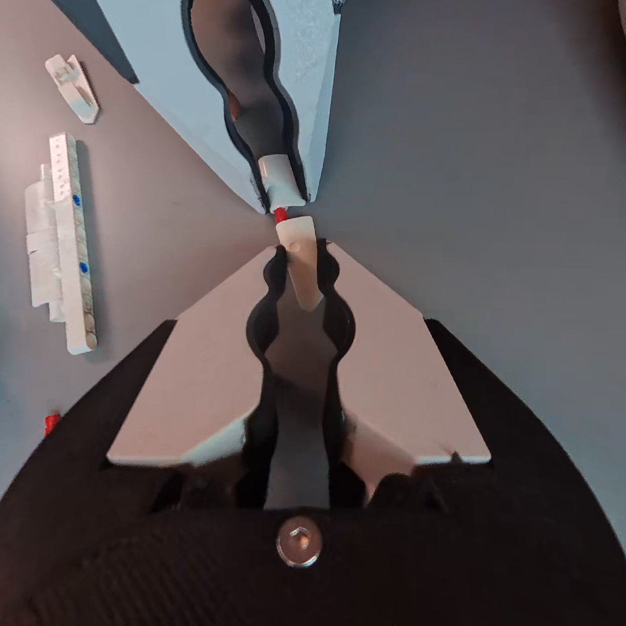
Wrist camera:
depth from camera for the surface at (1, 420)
15.3cm
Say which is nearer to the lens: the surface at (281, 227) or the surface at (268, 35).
the surface at (268, 35)
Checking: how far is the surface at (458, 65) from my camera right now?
16.2cm
